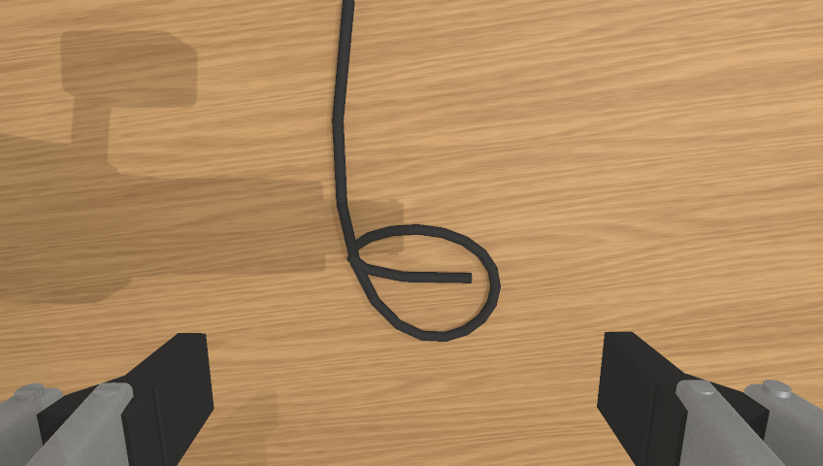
Q1. To aim at point <624, 69>, where should the TCP go, across and up or down?
A1. The offset is 12.3 cm to the right and 9.2 cm up.

Q2. Is the tool tip left of point <81, 329>? Answer yes or no.
A2. no

Q3. How would the gripper need to translate, in its own coordinates, for its tips to touch point <700, 55>?
A3. 16.4 cm to the right, 9.9 cm up and 16.4 cm forward in the gripper frame.

Q4. Question for the scene: gripper goes 30 cm ahead in its facing direction — is point <624, 69> still beyond it? Answer yes or no.
A4. no

Q5. How much more must the gripper move forward for its fingers to be level with point <81, 329>?
A5. 17.7 cm.

